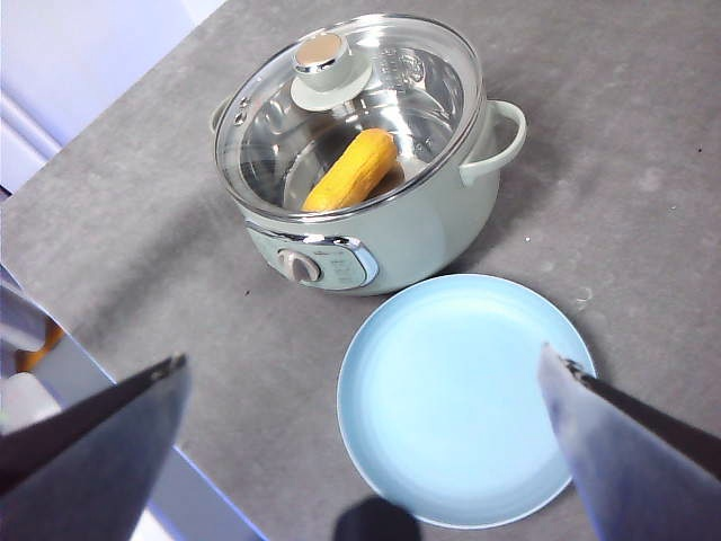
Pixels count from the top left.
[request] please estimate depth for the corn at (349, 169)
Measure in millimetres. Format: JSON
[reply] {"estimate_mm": 465}
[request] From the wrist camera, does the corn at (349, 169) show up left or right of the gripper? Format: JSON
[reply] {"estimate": "left"}
